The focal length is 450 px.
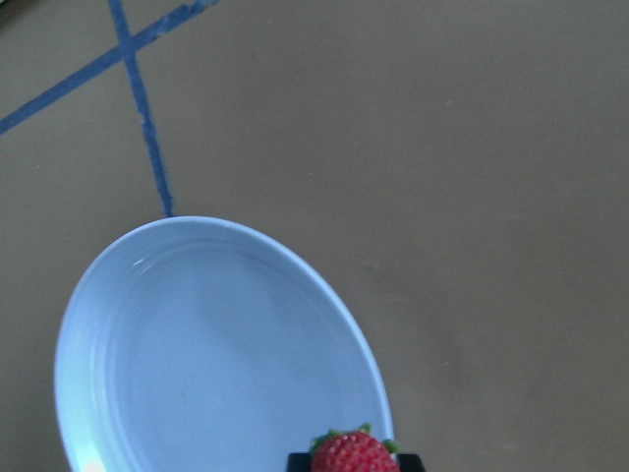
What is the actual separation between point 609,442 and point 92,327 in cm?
26.7

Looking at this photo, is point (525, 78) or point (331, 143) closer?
point (525, 78)

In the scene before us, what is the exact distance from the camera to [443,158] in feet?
0.67

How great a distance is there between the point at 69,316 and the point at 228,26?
0.618 feet

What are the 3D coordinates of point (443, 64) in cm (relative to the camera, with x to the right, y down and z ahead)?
(5.7, -7.6, 20.3)

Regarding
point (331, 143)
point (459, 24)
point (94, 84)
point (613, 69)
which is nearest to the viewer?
point (613, 69)

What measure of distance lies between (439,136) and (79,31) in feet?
0.79

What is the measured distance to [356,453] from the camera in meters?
0.14

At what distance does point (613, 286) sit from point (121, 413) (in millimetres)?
271

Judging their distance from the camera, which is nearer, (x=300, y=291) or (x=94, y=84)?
(x=300, y=291)

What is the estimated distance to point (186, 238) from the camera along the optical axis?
23.9cm

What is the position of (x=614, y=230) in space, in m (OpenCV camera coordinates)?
(0.118, -0.002, 0.179)

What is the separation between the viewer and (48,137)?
304 millimetres

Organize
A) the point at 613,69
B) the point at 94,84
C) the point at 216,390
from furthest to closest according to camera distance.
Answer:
the point at 94,84
the point at 216,390
the point at 613,69

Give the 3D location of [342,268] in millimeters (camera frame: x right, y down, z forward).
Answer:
(13, 17, 222)

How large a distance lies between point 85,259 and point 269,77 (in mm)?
169

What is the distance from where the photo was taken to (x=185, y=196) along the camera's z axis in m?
0.26

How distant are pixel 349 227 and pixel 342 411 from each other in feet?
0.29

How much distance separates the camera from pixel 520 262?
19.3 cm

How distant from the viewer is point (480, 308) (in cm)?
19.9

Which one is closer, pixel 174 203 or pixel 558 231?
pixel 558 231

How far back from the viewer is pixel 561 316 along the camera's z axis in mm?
188

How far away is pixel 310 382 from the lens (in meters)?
0.23
